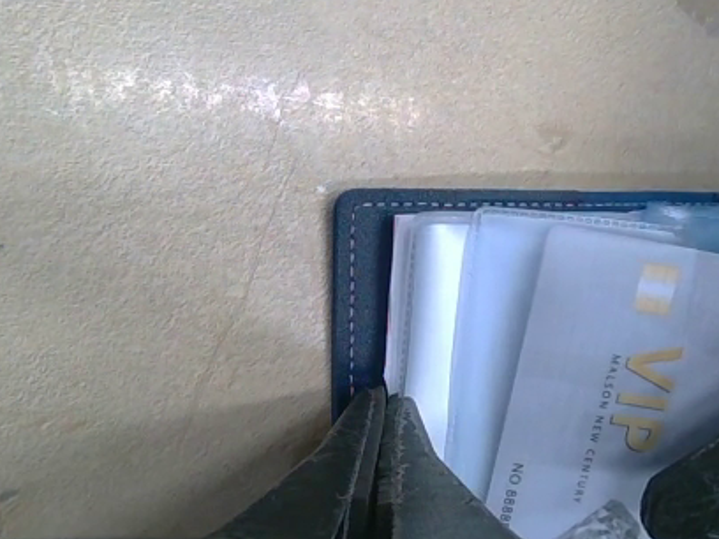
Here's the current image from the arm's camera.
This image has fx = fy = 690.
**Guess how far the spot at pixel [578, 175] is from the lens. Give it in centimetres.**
around 17.0 cm

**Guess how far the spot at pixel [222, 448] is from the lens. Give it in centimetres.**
around 14.0 cm

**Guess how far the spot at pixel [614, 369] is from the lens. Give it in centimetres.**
around 15.3 cm

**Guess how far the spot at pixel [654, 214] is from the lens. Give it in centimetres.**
around 16.9 cm

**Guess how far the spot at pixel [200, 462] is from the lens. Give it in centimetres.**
around 13.8 cm

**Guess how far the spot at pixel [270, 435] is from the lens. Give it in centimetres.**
around 14.4 cm

